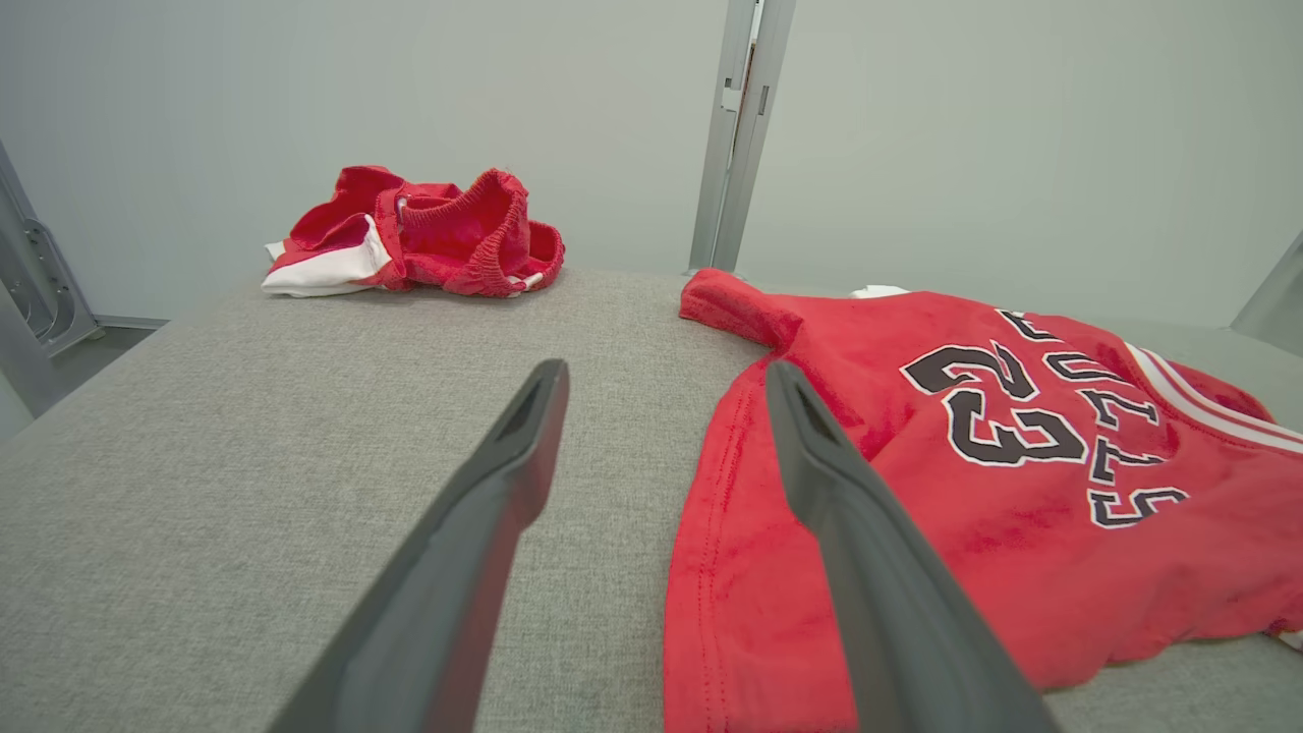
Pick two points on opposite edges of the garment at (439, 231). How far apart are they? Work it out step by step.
Real size ≈ 19.1 cm
Edge pixels: (291, 231), (557, 232)
Size in the image = √((557 − 291)² + (232 − 231)²) = 266 px
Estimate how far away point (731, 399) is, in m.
0.272
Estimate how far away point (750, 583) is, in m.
0.180
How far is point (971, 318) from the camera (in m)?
0.318
